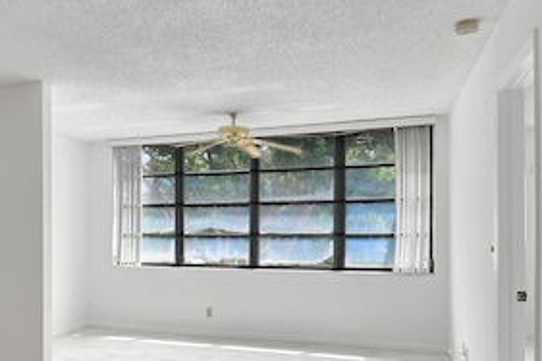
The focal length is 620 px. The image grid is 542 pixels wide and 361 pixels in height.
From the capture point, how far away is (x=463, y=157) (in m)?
5.50

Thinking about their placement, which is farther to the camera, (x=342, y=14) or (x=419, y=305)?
(x=419, y=305)

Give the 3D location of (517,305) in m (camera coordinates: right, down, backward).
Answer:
(1.33, 0.71, -3.69)

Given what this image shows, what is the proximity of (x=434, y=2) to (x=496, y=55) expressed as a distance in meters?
0.61

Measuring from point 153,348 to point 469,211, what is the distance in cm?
349

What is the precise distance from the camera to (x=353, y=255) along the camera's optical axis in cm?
731

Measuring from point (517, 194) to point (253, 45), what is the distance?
1.77 m

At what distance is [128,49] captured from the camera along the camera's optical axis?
13.3 feet

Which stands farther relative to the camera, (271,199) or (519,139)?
(271,199)

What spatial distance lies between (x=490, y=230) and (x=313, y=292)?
336 centimetres

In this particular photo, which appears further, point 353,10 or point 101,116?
point 101,116

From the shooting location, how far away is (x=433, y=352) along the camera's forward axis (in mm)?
6772

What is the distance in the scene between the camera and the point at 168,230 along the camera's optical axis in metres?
7.91

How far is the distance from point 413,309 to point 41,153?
14.0 ft

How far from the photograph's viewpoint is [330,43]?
419cm

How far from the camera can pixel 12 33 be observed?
3.63 meters

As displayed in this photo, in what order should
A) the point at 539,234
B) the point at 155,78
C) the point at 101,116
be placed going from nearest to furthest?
the point at 539,234
the point at 155,78
the point at 101,116

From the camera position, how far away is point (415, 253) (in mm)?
7033

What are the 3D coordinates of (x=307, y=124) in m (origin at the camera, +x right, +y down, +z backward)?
(0.36, -0.59, -7.19)

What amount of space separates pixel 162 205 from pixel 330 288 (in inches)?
93.0

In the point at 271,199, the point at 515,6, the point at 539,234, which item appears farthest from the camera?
the point at 271,199

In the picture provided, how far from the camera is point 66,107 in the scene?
229 inches

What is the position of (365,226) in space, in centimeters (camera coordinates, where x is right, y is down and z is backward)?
(102, 55, -732)
